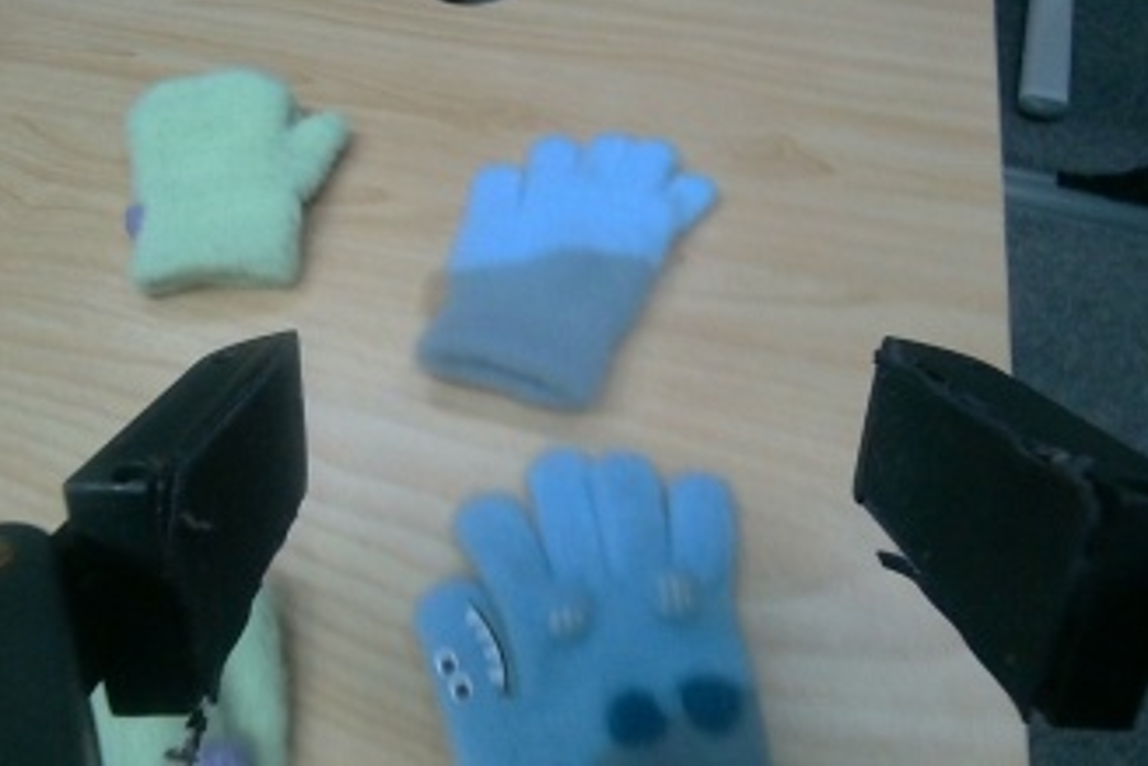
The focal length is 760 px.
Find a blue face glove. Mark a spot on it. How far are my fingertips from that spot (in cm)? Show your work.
Where the fingertips would meet: pixel (566, 390), depth ≈ 11.2 cm
Blue face glove: pixel (596, 627), depth ≈ 18.7 cm
Forward = object depth − fingertip depth = 18.7 − 11.2 = 7.5 cm
Right of the fingertips ≈ 1.3 cm
Down from the fingertips ≈ 6.3 cm
Straight-line distance = √(forward² + right² + down²) = √(7.5² + 1.3² + 6.3²) = 9.9 cm
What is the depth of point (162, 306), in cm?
27.1
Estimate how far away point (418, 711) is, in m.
0.187
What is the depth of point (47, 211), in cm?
30.5
